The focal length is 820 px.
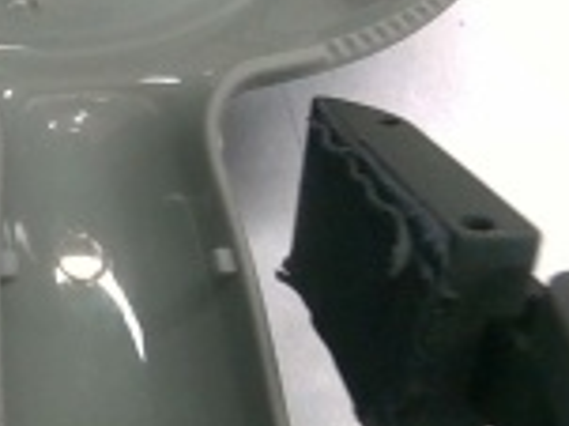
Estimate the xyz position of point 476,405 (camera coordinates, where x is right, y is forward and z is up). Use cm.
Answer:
(1.6, 7.5, -1.6)

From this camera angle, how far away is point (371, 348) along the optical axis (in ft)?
0.261

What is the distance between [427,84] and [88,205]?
0.086 metres

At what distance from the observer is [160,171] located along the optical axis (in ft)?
0.294

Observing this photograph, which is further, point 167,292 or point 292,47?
point 292,47

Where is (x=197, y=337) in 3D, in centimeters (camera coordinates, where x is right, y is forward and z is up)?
(-0.9, 8.2, -1.2)

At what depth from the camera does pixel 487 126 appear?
6.20 inches

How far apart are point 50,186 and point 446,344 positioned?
42 mm

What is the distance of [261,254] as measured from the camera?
0.124 metres

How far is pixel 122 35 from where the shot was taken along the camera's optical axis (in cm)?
11.4

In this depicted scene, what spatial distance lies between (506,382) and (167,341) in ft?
0.099

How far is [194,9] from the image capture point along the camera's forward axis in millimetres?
123

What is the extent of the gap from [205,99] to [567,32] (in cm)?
10.5

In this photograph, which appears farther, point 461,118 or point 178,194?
point 461,118

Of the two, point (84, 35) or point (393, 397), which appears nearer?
point (393, 397)

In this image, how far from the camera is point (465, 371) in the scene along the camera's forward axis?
2.93 inches

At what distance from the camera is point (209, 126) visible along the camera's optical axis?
9.2 cm

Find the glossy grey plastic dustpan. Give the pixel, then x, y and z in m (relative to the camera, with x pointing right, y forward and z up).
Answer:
(77, 73), at (-0.025, 0.096, 0.017)
